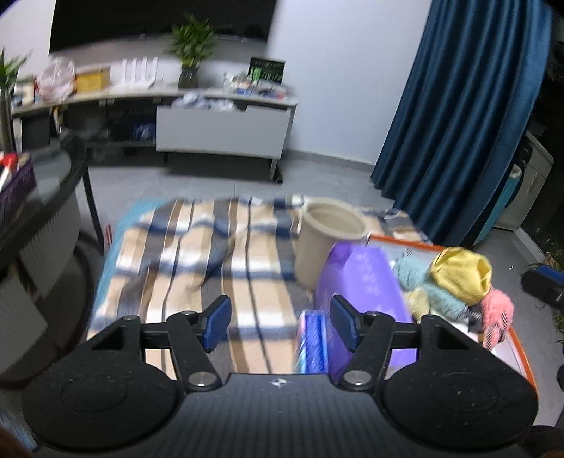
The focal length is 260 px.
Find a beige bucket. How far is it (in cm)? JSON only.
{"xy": [328, 242], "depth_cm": 30.1}
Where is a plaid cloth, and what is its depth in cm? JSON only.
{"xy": [197, 260], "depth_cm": 34.3}
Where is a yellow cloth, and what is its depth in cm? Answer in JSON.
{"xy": [461, 274], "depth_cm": 27.6}
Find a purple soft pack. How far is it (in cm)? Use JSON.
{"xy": [363, 289], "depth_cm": 24.6}
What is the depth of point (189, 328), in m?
0.086
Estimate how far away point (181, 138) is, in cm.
108.9
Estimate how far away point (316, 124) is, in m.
1.624
